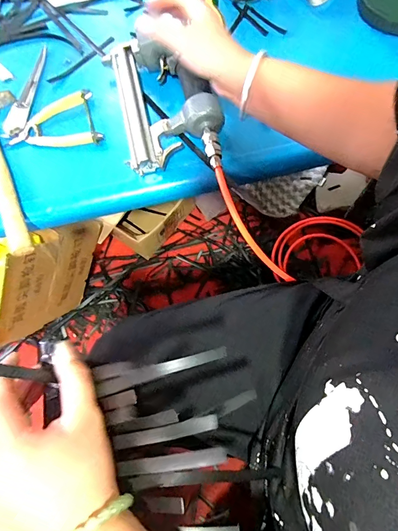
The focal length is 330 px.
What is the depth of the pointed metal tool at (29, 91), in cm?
51.3
